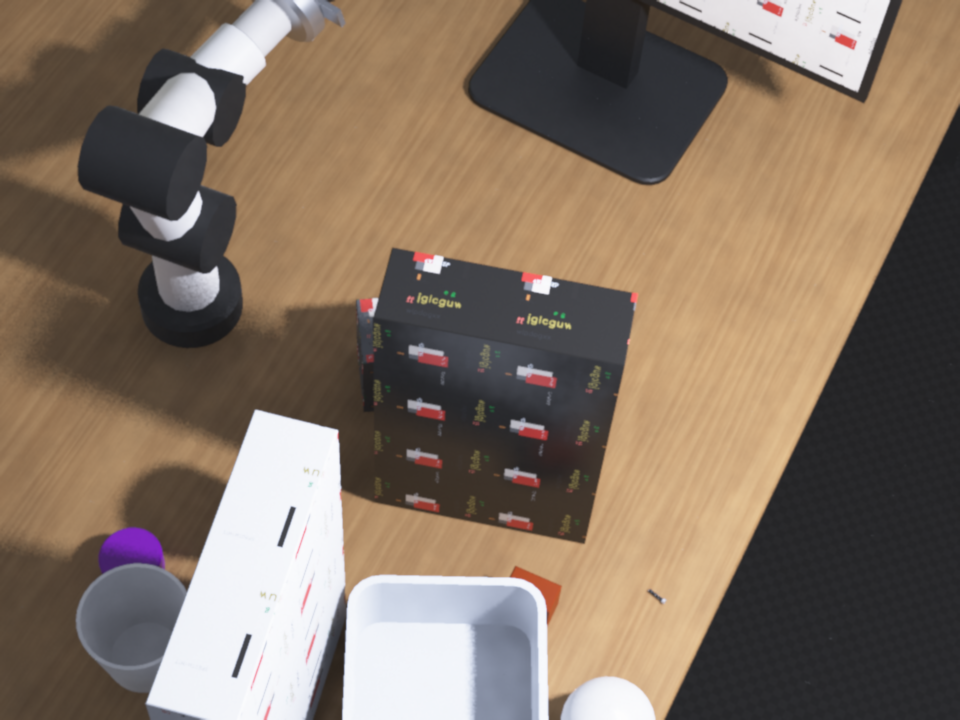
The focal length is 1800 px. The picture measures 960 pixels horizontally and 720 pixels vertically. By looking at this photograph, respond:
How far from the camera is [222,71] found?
1615mm

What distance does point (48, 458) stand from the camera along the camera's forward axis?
1.54 metres

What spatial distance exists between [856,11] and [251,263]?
58.0 centimetres

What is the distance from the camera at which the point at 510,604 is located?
1440 mm

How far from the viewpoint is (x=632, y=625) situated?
1.49m

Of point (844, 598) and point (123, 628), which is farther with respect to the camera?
point (844, 598)

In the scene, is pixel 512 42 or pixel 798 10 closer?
pixel 798 10

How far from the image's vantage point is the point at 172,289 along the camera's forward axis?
1553 mm

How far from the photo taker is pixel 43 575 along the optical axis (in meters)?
1.48

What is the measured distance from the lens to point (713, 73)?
1.78 m

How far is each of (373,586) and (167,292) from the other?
33.9 centimetres

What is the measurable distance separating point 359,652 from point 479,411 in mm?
240

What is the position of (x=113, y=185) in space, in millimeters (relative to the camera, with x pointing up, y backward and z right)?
(132, -1367, -278)

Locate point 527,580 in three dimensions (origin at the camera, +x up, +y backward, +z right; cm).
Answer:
(-17.8, -145.9, 3.8)

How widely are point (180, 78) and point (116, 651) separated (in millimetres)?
501

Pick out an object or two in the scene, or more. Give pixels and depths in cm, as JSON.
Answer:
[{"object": "cup", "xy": [130, 621], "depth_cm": 145.5}]

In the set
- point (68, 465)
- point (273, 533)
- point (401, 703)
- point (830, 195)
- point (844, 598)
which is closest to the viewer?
point (273, 533)

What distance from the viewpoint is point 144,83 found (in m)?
1.61
